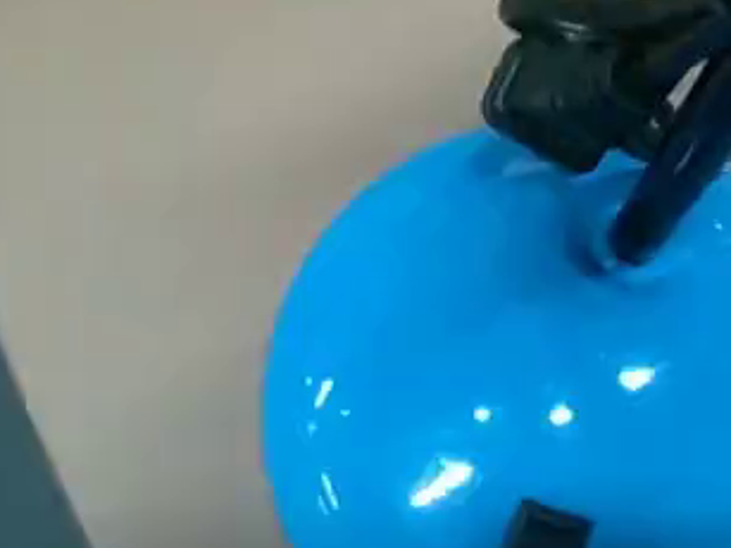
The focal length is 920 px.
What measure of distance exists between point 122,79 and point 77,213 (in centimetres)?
3.6

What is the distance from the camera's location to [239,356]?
0.220 m

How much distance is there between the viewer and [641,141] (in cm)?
17.4

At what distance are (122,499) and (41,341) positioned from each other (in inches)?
1.64

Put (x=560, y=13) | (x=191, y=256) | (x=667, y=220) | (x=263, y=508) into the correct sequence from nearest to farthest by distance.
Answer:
1. (x=560, y=13)
2. (x=667, y=220)
3. (x=263, y=508)
4. (x=191, y=256)

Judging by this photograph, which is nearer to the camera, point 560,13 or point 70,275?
point 560,13

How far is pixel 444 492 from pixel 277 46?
4.75 inches

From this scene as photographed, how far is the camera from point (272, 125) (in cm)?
23.8

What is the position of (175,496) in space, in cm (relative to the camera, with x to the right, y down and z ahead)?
(-4.2, 5.0, 21.1)

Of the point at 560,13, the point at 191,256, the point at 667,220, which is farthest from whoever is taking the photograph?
the point at 191,256

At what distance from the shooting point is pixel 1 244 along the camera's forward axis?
23.3cm

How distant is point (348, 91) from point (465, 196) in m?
0.045

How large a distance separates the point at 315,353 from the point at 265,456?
0.025 m

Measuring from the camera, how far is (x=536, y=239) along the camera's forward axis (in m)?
0.210

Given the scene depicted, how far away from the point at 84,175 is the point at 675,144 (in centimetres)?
14.3

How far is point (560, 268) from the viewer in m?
0.207

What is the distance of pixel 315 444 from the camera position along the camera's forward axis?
0.666 ft

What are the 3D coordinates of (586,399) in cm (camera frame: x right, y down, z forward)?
(4.9, 2.8, 19.9)

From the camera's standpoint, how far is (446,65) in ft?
0.786

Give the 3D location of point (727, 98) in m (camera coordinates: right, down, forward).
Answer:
(0.057, -0.028, 0.142)

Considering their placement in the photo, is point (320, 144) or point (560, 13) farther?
point (320, 144)

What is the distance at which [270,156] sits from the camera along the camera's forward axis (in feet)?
0.771

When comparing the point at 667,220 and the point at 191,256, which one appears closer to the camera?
the point at 667,220
